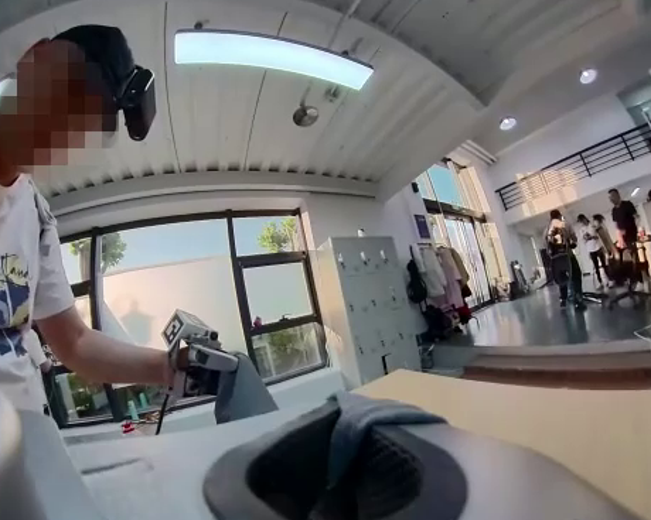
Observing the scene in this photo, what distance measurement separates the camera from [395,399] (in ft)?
1.864

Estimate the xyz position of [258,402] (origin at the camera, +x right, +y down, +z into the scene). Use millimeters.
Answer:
(-118, 233, 301)

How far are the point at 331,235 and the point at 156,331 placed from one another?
237.5 centimetres

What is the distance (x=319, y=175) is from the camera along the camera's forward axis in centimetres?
289.7

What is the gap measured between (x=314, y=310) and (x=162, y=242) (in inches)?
81.25

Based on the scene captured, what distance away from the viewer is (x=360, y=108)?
1909 mm

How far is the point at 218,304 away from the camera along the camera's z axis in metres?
2.300

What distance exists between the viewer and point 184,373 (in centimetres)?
31.2

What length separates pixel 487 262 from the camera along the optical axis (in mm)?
4724

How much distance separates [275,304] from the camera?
2556mm

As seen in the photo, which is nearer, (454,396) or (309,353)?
(454,396)

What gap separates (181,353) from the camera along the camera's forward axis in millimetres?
327

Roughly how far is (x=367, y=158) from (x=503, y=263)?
4779 mm

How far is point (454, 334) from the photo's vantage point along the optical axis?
2822 millimetres

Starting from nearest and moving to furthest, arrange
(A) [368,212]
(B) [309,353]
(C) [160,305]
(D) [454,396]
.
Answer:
(D) [454,396] < (C) [160,305] < (B) [309,353] < (A) [368,212]

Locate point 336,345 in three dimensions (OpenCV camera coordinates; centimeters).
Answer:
(11.6, 98.7, 232.9)

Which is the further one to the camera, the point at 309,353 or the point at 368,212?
the point at 368,212

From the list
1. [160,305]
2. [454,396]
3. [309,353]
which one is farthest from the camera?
[309,353]

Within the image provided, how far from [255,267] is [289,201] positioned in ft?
3.151

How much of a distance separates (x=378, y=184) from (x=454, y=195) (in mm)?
3268

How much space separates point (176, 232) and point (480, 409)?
304.7 cm

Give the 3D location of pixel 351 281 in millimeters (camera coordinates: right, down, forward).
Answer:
(271, 225, 2196)

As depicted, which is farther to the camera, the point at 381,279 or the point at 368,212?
the point at 368,212
